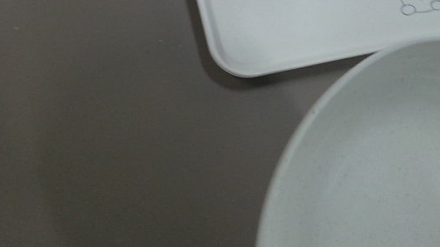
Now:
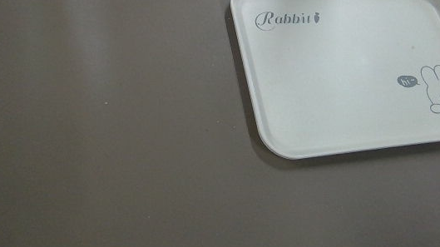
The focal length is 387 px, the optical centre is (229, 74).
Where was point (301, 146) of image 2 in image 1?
[259, 62]
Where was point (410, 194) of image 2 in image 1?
hidden
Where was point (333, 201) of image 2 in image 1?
[294, 118]
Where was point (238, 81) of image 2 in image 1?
out of view
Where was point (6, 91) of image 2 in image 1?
out of view
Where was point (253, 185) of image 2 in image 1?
[206, 108]
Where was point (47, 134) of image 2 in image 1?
out of view
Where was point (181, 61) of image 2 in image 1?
out of view
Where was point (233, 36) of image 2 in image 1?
out of view
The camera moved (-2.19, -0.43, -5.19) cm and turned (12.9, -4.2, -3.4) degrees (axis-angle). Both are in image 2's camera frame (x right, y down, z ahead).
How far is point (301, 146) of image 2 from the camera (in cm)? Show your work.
Match in image 1: (259, 62)
Lens distortion: small
Without the rotation = (259, 62) rotated by (-12.9, 4.2, 3.4) degrees = (287, 153)
Shift in x = 287 - 301 = -14 px
Pixels from centre = 287 - 229 = 58 px
Depth = (focal length * move right - pixels from centre * move ahead) / shift = (387 * (-2.19) - 58 * (-5.19)) / (-14) = (-847.53 - (-301.02)) / (-14) = -546.51 / (-14) = 39.0 cm
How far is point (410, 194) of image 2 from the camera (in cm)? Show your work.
Match in image 1: hidden, so can't triangulate
Depth ~ 39.3 cm
